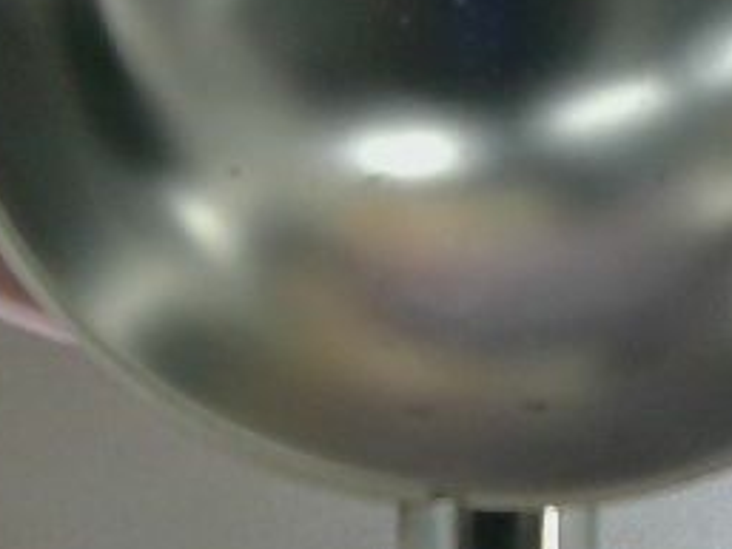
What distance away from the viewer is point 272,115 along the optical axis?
124 mm

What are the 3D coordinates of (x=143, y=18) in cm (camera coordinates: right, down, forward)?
(-2.1, -2.4, 12.1)

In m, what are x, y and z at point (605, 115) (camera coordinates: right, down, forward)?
(0.022, -0.015, 0.123)

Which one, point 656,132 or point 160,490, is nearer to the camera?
point 656,132

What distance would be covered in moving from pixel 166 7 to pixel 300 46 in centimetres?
1.3

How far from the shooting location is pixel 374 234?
121mm

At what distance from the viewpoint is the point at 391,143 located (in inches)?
4.90

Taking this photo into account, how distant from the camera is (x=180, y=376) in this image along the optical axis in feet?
0.366

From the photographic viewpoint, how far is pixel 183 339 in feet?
0.371

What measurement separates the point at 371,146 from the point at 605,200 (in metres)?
0.022

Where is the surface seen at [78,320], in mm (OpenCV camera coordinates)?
(-24, 4, 111)

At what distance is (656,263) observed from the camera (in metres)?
0.118

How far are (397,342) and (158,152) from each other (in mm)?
28

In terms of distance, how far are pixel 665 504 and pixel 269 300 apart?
0.235 metres

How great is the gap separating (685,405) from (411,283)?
0.085 feet

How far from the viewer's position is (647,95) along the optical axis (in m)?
0.122

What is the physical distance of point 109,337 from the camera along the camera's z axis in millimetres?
111

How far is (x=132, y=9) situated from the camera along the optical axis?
121 millimetres

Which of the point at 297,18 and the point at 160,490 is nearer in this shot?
the point at 297,18

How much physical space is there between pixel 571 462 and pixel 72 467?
0.220m

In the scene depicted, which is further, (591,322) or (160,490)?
(160,490)
